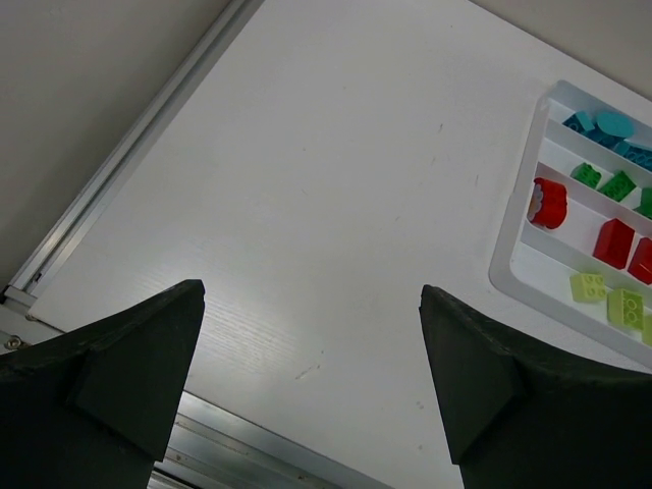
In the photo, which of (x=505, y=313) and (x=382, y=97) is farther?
(x=382, y=97)

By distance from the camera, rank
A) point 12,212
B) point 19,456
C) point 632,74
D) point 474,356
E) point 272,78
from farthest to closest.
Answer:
point 632,74, point 272,78, point 12,212, point 474,356, point 19,456

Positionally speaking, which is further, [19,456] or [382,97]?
[382,97]

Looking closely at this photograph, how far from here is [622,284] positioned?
19.57 inches

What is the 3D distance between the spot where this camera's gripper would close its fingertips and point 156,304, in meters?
0.054

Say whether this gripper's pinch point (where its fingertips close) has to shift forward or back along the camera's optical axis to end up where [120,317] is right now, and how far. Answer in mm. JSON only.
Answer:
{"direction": "back", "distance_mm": 45}

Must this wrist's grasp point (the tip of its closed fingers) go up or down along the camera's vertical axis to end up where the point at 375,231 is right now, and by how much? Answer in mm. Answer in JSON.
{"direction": "up", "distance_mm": 36}

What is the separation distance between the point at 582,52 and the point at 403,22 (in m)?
0.308

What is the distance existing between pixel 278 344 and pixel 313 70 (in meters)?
0.356

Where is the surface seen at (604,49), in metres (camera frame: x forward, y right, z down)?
(0.631, 0.445, -0.317)

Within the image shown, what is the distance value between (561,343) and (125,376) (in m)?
0.513

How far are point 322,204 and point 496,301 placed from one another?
0.779ft

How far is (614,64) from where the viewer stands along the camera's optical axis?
2.114 ft

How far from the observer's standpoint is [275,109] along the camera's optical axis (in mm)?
498

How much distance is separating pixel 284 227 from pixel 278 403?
0.185 meters

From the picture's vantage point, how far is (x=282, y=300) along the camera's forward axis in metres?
0.424

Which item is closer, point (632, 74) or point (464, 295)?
point (464, 295)

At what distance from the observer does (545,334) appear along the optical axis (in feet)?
1.561

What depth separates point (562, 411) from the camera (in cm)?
6.1

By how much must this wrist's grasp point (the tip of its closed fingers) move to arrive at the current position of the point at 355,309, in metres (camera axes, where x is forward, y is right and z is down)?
(0.288, 0.038, 0.050)

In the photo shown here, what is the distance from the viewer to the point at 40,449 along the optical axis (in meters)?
0.067

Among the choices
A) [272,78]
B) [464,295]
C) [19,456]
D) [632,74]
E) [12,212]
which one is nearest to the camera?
[19,456]

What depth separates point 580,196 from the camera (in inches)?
21.33

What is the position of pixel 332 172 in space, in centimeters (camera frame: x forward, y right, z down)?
(48.6, 0.8, -9.1)

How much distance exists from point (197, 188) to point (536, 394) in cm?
42.6

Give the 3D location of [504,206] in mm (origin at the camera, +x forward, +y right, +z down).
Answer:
(523, 235, -55)

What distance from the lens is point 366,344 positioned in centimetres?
42.7
